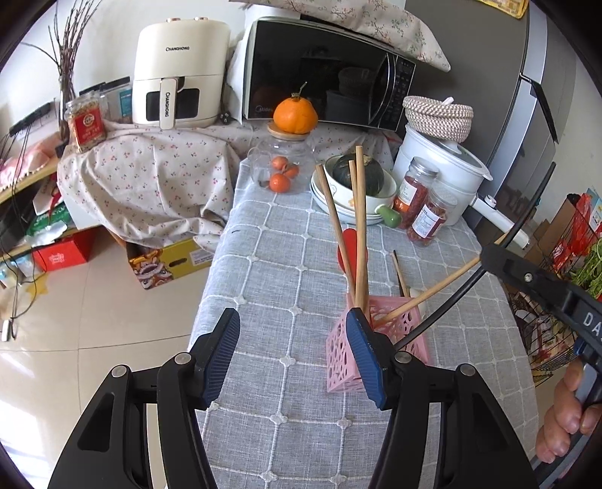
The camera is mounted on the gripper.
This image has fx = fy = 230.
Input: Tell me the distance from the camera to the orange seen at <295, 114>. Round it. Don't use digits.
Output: thirty-five centimetres
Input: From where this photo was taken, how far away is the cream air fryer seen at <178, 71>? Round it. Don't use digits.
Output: thirty-four centimetres
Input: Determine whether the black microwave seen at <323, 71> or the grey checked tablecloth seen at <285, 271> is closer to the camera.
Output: the grey checked tablecloth
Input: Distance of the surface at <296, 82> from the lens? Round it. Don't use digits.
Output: forty-two centimetres
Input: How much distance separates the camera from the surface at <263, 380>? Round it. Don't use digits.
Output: twenty-three centimetres
